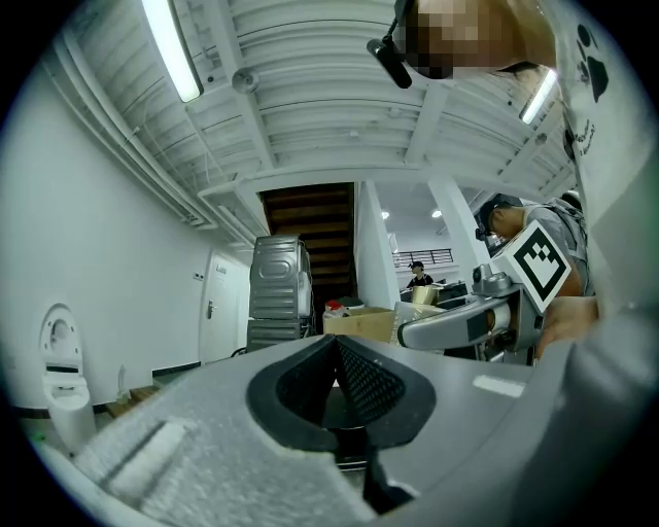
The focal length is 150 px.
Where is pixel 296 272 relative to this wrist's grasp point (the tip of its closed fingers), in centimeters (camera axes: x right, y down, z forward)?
(-33.3, 5.1, 128.6)

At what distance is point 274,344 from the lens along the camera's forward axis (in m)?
1.19

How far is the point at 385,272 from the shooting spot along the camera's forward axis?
52.38 inches

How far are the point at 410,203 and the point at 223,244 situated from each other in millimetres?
4584

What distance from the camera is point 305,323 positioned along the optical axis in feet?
4.37

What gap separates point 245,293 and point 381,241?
132.42 inches

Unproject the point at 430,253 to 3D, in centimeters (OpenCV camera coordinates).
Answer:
(411.5, -29.7, 582.6)

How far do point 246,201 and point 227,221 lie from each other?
546 mm

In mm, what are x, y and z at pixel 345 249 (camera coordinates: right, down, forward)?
(227, -186, 2546)

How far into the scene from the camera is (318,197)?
77.02 inches

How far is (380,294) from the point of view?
150.4 centimetres

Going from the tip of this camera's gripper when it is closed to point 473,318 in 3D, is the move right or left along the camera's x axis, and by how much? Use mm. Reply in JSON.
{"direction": "right", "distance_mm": 106}

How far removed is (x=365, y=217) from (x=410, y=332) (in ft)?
6.35

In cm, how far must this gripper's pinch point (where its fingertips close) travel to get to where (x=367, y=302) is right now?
217.6

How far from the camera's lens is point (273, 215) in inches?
82.12

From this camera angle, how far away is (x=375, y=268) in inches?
64.68

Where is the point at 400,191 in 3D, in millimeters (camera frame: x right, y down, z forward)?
(1648, -1667, 3405)

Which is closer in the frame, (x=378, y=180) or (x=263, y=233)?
(x=378, y=180)

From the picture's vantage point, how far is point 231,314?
9.153 ft

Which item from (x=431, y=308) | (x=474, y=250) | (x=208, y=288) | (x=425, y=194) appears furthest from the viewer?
(x=425, y=194)

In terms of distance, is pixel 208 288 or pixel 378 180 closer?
pixel 378 180

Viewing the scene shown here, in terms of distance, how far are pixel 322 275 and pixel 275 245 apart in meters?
1.49

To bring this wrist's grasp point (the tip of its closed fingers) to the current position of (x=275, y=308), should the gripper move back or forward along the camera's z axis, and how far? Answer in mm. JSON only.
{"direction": "forward", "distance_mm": 1182}

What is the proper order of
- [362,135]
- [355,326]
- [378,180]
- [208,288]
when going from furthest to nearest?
[208,288] > [378,180] > [362,135] > [355,326]

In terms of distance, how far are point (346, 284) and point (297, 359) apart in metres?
2.97

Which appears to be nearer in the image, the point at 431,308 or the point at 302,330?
the point at 431,308

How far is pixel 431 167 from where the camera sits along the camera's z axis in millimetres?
1500
